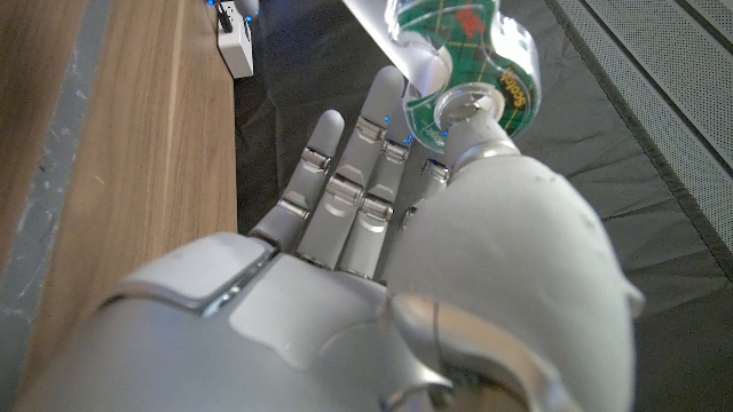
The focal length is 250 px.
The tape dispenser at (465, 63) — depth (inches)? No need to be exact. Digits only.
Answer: 3
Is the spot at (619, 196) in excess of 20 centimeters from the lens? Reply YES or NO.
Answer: YES.
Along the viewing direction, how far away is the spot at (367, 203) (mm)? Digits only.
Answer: 117
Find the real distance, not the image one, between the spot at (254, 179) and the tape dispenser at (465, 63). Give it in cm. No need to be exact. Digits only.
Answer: 49
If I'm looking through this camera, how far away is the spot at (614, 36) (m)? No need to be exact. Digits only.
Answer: 1.14
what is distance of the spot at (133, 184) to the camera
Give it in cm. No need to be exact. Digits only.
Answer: 23
